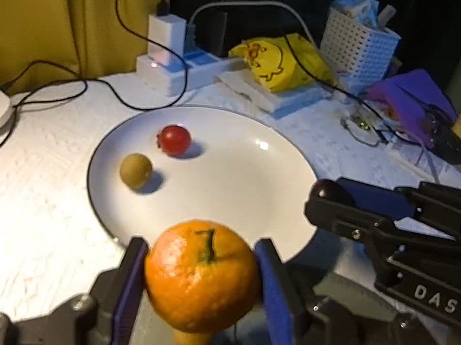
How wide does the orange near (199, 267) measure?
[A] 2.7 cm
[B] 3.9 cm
B

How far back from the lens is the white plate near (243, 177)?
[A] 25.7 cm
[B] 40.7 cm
A

